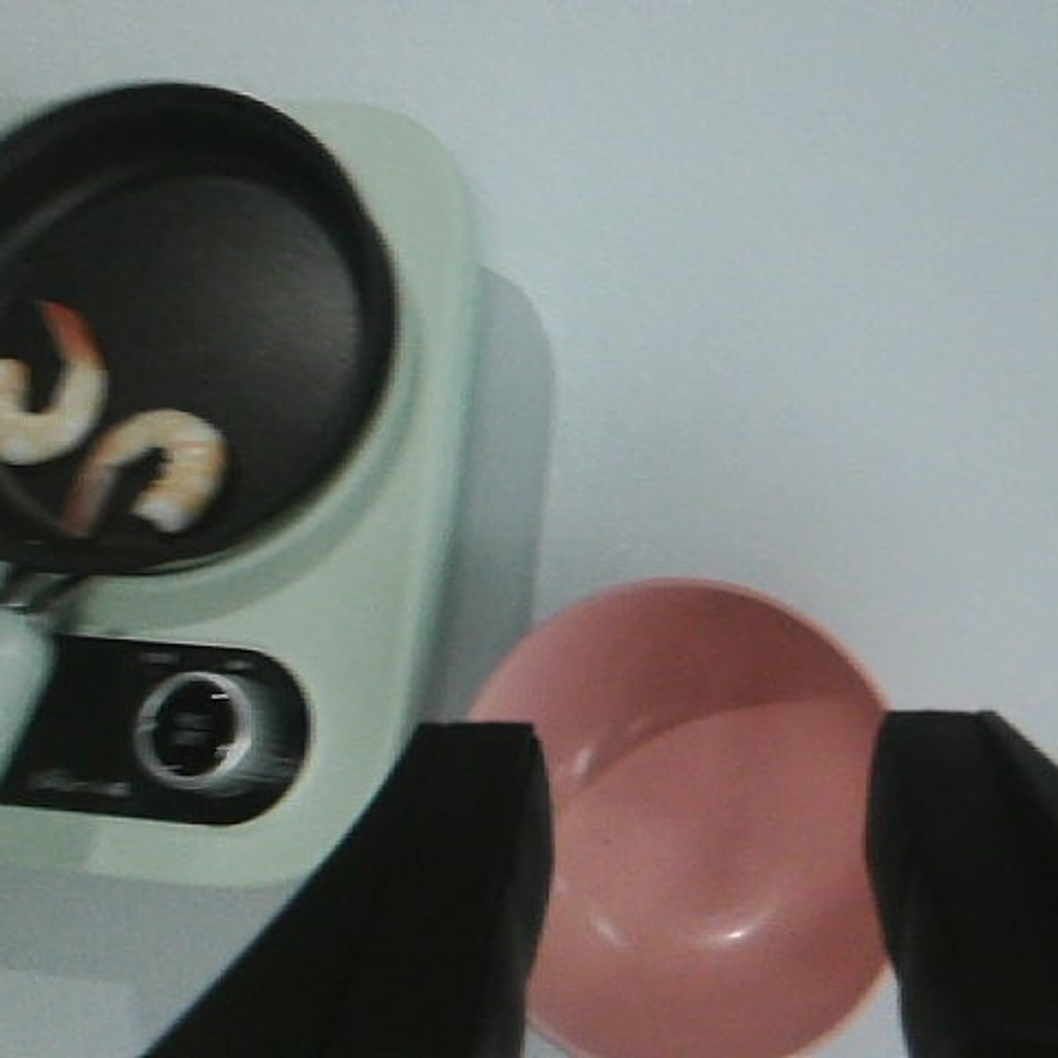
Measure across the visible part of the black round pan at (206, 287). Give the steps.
Physical size ≈ 15.0 cm
Opposite edges: (189, 84), (189, 567)
Apparent size = 567 - 84 = 483 px
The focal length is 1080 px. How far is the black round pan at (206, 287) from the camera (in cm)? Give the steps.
Distance from the camera = focal length · physical size / apparent size = 1080 · 15.0 / 483 = 33.5 cm
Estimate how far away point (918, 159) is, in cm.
40.1
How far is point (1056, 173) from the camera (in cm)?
39.5
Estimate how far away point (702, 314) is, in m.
0.390
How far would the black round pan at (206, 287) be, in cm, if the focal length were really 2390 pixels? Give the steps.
Distance from the camera = focal length · physical size / apparent size = 2390 · 15.0 / 483 = 74.2 cm
